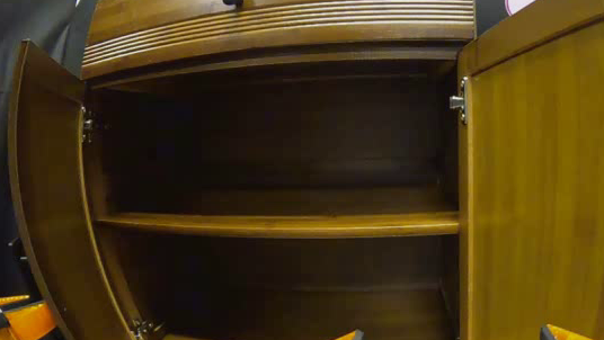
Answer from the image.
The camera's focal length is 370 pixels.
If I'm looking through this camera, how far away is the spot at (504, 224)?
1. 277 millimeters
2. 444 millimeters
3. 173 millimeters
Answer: 1.
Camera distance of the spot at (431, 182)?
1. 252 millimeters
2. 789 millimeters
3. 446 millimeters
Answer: 2.
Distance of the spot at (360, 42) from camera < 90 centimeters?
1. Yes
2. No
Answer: 1.
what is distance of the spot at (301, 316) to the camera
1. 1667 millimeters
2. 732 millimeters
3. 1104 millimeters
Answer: 2.
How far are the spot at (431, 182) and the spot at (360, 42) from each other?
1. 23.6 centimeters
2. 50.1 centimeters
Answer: 2.
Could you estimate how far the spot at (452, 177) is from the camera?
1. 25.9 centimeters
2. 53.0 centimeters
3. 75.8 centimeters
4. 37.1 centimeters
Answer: 2.
